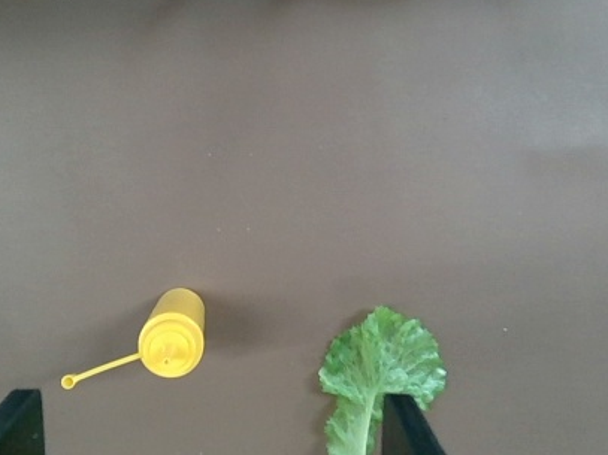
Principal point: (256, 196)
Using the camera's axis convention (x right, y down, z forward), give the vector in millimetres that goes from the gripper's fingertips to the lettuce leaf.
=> (138, 93, 395)
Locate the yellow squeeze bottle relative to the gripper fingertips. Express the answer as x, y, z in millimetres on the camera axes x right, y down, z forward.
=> (-50, 47, 247)
